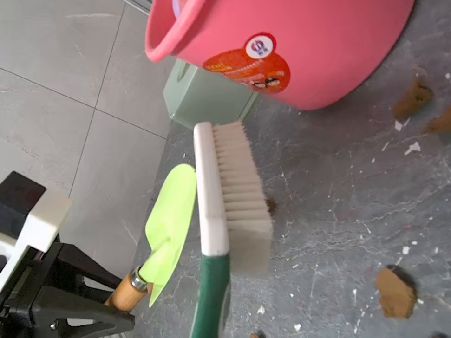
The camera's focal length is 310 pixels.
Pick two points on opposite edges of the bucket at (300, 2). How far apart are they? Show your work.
Physical size ≈ 24.4 cm
Edge pixels: (149, 16), (408, 16)
Apparent size = 408 − 149 = 259 px
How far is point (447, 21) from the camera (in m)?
0.240
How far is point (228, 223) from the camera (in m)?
0.118
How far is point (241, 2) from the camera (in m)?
0.216
